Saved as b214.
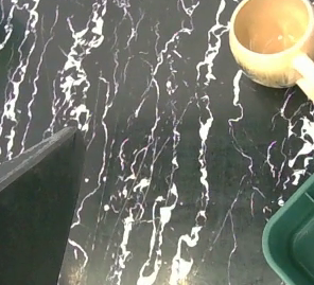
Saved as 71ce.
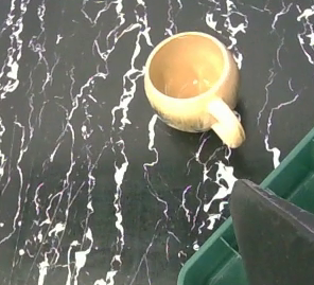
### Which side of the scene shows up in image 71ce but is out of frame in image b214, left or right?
right

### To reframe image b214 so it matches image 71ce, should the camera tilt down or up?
up

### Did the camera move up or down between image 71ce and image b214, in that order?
down

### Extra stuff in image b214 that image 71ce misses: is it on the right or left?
left

